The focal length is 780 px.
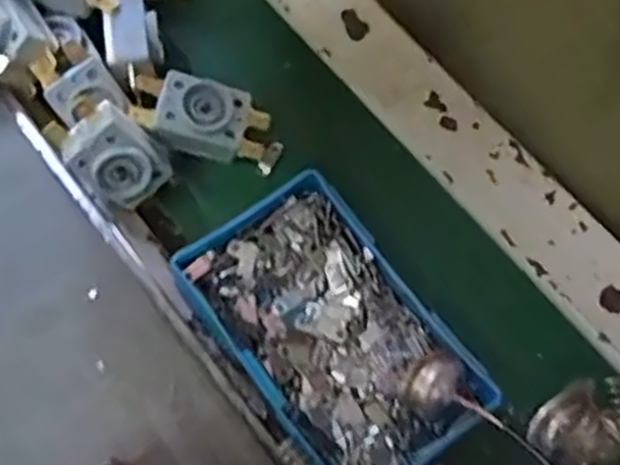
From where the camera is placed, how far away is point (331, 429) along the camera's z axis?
291 millimetres

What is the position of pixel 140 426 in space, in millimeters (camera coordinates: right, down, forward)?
(-58, 67, 266)

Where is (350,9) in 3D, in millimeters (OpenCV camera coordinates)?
(19, -105, 364)

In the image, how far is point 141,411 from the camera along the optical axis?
26.8 cm

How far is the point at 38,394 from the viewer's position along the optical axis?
0.269 m

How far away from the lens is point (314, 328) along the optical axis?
0.307 meters

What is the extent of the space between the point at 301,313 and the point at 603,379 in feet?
0.391

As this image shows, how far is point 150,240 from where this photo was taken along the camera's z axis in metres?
0.321

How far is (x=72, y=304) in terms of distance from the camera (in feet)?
0.922

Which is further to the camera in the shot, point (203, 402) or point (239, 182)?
point (239, 182)

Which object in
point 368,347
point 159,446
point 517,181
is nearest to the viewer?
point 159,446

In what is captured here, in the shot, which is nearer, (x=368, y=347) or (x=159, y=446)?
(x=159, y=446)

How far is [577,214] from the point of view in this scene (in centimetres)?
33.3

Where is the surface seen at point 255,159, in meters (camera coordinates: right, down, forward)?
(-0.024, -0.032, 0.335)

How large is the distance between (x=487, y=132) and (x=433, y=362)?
0.119 m

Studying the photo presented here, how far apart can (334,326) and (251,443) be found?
61mm

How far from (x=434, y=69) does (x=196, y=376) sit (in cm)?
17.6

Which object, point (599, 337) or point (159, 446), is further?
point (599, 337)

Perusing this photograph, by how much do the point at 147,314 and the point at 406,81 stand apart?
6.24 inches

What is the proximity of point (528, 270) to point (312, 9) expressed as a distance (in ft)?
0.507

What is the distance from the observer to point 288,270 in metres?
0.312

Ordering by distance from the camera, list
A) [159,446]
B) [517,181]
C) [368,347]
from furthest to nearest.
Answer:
1. [517,181]
2. [368,347]
3. [159,446]

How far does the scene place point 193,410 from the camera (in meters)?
0.270
